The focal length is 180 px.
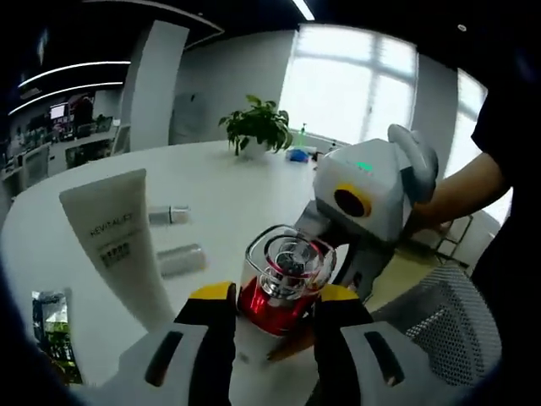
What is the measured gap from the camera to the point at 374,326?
0.177 feet

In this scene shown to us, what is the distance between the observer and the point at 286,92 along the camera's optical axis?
7.192 ft

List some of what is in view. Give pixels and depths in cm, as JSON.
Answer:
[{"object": "white desk", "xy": [220, 181], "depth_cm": 59.9}]

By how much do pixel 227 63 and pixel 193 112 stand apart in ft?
3.87

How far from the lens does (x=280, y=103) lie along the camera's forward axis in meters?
2.28

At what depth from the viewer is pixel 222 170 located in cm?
71.4

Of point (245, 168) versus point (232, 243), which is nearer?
point (232, 243)

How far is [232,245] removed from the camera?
321 millimetres

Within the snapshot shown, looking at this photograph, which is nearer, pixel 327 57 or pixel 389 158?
pixel 389 158

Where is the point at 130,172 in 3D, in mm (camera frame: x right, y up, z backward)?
(-84, 18, -79)

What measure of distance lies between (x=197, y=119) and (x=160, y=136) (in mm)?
829

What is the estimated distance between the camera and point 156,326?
11.3cm

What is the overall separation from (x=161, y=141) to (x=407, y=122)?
12.098ft

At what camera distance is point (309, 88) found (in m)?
2.04

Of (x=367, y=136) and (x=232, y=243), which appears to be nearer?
(x=232, y=243)

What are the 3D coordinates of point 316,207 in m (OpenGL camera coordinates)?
(0.037, -0.004, -0.157)

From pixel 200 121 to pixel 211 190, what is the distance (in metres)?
3.05

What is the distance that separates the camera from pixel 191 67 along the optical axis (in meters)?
2.64
